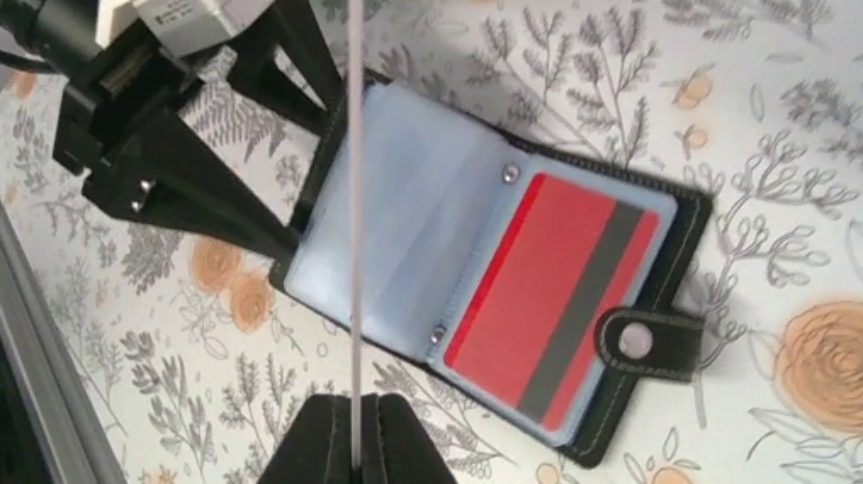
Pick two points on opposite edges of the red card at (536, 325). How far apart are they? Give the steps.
True size ≈ 8.6 cm
Edges: (500, 399), (602, 192)
Apparent size = √((602 − 500)² + (399 − 192)²) = 231 px
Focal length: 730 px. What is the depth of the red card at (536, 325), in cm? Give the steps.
Distance = focal length × true size / apparent size = 730 × 8.6 / 231 = 27.2 cm
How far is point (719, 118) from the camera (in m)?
0.264
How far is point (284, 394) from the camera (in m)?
0.342
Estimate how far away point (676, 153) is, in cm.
26.9
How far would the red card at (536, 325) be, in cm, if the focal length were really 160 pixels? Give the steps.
Distance = focal length × true size / apparent size = 160 × 8.6 / 231 = 6.0 cm
